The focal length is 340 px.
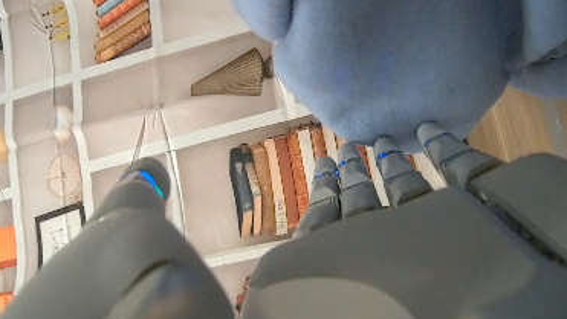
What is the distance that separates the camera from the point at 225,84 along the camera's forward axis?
51.9 centimetres

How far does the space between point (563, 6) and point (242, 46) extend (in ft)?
1.475

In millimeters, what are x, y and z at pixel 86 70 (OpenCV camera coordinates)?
(-336, -142, 590)

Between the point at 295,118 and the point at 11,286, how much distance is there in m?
0.536

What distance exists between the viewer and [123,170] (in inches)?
22.00

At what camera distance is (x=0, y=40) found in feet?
2.095

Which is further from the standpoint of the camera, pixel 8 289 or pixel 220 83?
pixel 8 289

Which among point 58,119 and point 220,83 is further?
point 58,119

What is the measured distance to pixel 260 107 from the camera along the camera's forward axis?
500mm

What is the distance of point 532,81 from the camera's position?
20.1 cm

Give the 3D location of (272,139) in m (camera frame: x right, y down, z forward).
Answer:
(-0.014, -0.028, 0.494)

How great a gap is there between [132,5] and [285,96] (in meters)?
0.322

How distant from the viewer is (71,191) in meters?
0.581

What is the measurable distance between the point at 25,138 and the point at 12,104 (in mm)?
66

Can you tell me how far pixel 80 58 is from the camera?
1.953 feet

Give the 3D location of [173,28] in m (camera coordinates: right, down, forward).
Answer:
(-0.180, -0.201, 0.556)

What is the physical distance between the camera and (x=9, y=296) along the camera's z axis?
591 mm

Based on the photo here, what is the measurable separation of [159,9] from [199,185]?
0.927 ft

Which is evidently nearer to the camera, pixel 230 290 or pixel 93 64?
pixel 230 290

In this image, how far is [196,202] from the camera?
52.1 centimetres

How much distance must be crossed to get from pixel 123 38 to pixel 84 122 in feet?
0.473
